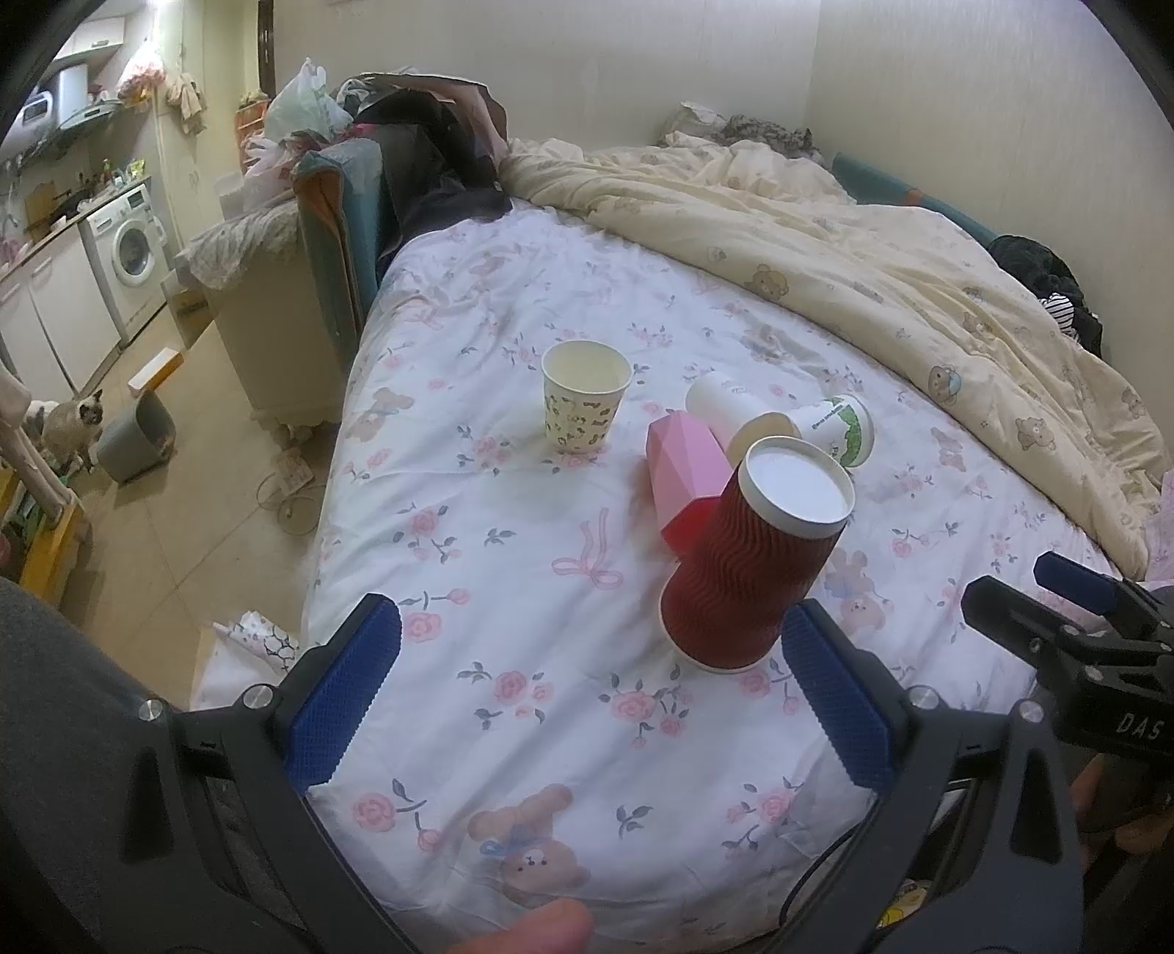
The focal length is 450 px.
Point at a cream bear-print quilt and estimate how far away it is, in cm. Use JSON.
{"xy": [881, 243], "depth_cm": 72.4}
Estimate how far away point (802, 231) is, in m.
0.746
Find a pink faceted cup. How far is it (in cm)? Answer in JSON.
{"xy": [683, 470], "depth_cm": 29.8}
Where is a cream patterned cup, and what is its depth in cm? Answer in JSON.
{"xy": [585, 395], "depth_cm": 31.8}
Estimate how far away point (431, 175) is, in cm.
83.3
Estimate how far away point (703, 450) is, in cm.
31.2
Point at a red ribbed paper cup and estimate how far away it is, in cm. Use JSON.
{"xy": [742, 566], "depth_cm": 20.5}
